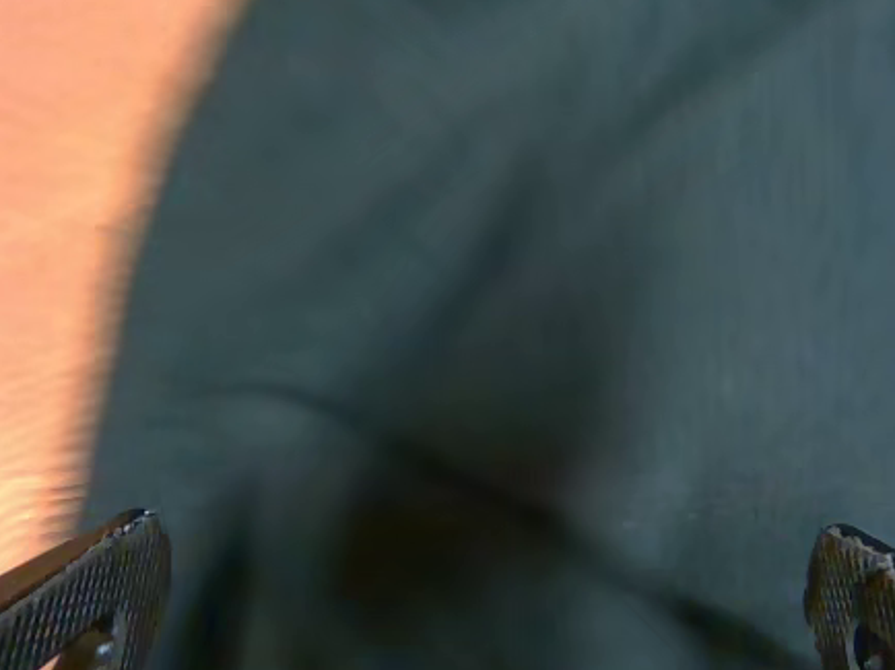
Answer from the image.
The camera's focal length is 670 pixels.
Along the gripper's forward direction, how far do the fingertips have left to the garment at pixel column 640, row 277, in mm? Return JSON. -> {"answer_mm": 86}
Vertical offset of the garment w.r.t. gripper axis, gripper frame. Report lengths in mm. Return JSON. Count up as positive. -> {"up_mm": 6}
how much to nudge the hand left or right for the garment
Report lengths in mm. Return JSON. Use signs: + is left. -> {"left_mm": -38}
